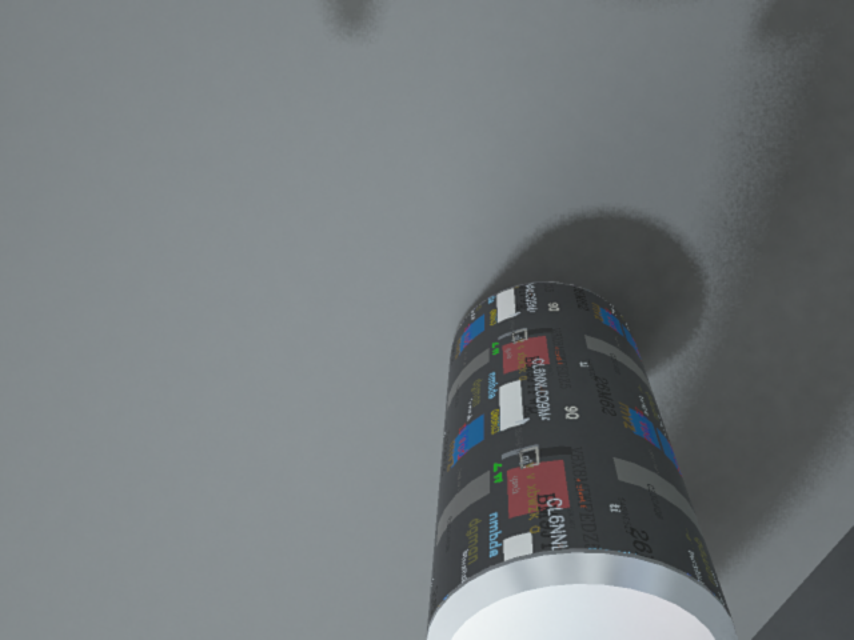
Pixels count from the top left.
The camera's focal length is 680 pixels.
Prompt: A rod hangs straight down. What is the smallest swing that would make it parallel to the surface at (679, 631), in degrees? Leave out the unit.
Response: 90

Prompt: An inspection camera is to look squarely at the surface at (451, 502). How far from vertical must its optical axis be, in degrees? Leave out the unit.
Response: 90

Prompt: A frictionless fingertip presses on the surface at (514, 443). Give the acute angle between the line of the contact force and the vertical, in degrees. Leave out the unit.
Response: 90

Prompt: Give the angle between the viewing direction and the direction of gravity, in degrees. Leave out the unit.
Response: 31

